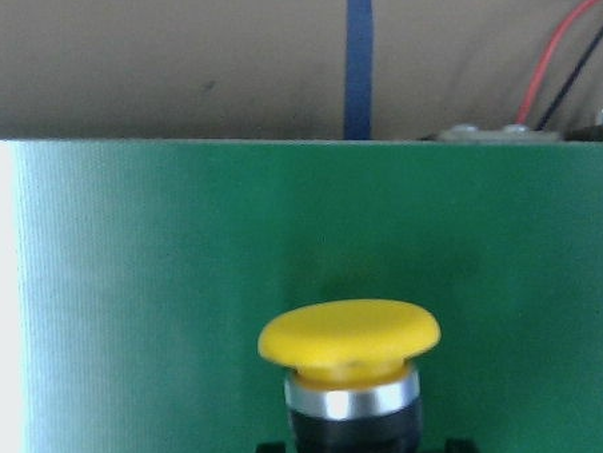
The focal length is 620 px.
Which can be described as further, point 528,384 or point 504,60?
point 504,60

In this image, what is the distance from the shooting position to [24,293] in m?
0.169

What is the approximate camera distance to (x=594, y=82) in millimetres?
239

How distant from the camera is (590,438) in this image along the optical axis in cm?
17.4

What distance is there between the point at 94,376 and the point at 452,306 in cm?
10.1

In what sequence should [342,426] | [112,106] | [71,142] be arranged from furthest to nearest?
[112,106] → [71,142] → [342,426]

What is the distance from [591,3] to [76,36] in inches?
7.63

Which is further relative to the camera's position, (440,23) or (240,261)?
(440,23)

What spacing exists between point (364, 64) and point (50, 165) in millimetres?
122

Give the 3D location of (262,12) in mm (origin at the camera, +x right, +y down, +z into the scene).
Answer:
(-15, -79, 235)

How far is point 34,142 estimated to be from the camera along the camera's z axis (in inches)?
6.57

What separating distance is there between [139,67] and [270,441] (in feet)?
0.473

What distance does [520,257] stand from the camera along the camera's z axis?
0.171 metres

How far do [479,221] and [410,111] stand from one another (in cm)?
8.0

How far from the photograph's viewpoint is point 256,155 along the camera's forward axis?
16.9 cm

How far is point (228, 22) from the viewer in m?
0.235

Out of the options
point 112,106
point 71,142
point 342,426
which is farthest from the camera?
point 112,106

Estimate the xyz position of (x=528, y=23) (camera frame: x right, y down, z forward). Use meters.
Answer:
(0.086, -0.077, 0.237)

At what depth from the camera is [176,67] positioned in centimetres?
23.5

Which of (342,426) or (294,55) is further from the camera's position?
(294,55)

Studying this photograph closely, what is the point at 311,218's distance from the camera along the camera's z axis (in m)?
0.170

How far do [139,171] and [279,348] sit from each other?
0.210 feet

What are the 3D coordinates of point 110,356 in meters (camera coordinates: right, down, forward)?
(-0.052, 0.035, 0.170)
